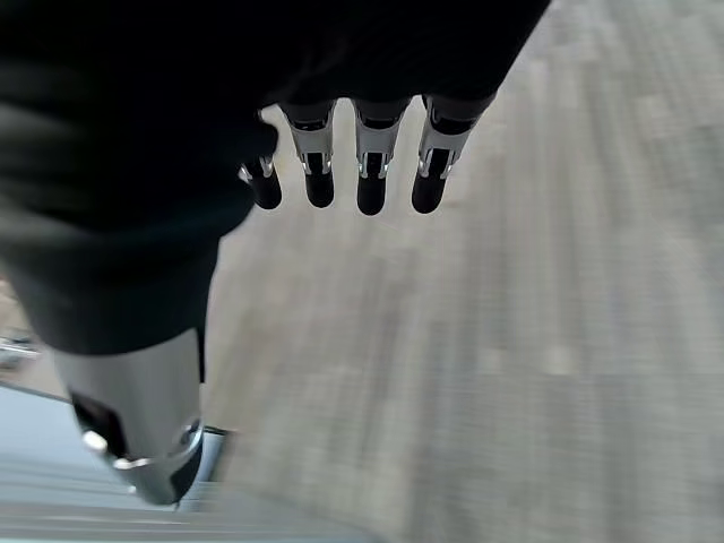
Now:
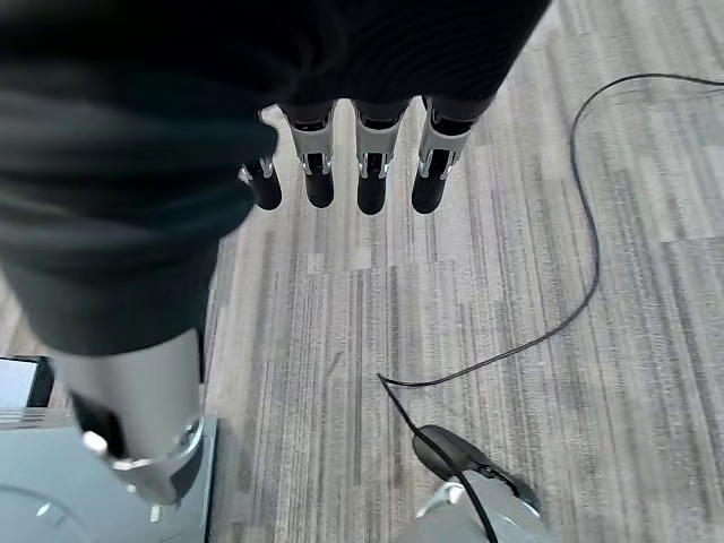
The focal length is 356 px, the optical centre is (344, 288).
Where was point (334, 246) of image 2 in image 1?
[517, 344]
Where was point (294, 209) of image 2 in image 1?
[465, 302]
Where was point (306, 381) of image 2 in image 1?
[491, 512]
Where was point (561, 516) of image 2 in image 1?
out of view
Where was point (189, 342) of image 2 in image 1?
on the gripper
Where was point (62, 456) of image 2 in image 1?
out of view
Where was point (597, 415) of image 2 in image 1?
out of view
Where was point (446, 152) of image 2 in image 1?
on the gripper
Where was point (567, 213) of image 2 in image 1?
out of view
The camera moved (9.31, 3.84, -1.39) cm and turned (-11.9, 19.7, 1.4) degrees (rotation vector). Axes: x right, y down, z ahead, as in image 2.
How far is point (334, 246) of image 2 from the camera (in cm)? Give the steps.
In image 1: (517, 344)
Lens distortion: small
With the camera's turn undone = (517, 344) rotated by (11.9, -19.7, -1.4) degrees = (382, 265)
Disparity in x = 382 - 334 = 48 px
Pixels from centre = 382 - 344 = 38 px
Depth = (focal length × move right - pixels from centre × move ahead) / disparity = (356 × 9.31 - 38 × (-1.39)) / 48 = (3314.36 - (-52.82)) / 48 = 3367.18 / 48 = 70.1 cm
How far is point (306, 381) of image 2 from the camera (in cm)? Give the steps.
In image 1: (491, 512)
Lens distortion: small
With the camera's turn undone = (491, 512) rotated by (11.9, -19.7, -1.4) degrees = (357, 406)
Disparity in x = 357 - 306 = 51 px
Pixels from centre = 357 - 344 = 13 px
Depth = (focal length × move right - pixels from centre × move ahead) / disparity = (356 × 9.31 - 13 × (-1.39)) / 51 = (3314.36 - (-18.07)) / 51 = 3332.43 / 51 = 65.3 cm
